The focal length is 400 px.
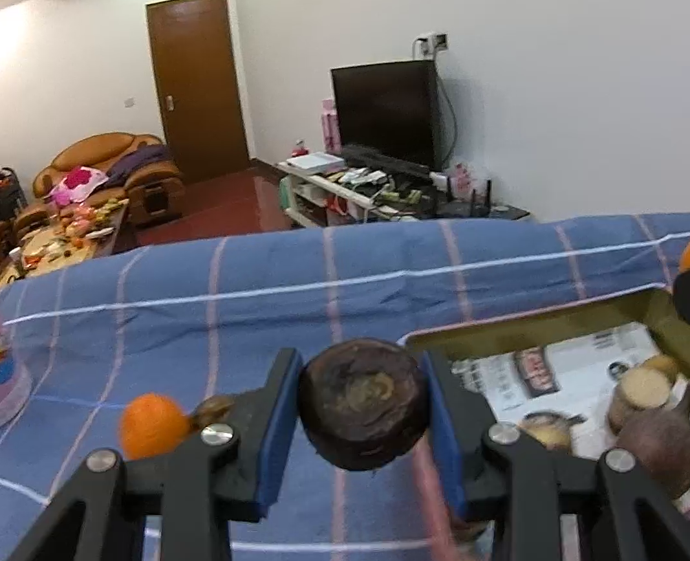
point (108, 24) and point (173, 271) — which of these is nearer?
point (173, 271)

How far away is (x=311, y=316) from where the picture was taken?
0.27 metres

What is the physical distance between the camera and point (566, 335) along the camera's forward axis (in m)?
0.23

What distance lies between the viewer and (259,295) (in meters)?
0.28

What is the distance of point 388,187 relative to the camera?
1.55 metres

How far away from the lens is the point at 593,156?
992 mm

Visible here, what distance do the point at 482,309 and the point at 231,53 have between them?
14.674ft

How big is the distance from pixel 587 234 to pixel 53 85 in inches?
177.23

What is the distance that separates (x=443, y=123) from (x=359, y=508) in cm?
161.9

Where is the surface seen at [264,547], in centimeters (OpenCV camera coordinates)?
(-3.9, 12.9, 15.6)

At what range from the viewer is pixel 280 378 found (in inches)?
4.04

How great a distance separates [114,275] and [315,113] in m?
2.59

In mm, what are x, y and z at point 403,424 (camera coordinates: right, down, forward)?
(15, 37, 97)

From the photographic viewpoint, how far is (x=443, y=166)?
1.60 metres

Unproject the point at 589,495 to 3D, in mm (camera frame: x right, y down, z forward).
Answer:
(49, 45, 61)

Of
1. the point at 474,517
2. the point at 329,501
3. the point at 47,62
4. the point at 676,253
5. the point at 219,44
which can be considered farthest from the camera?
the point at 219,44

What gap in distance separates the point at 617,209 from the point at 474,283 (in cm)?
104.7

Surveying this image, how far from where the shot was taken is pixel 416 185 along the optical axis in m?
1.53

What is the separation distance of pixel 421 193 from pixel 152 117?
11.184ft

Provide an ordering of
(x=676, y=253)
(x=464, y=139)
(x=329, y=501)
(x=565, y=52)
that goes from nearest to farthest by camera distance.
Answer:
(x=329, y=501)
(x=676, y=253)
(x=565, y=52)
(x=464, y=139)

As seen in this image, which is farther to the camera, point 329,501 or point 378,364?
point 329,501

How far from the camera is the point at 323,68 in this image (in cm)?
230.4
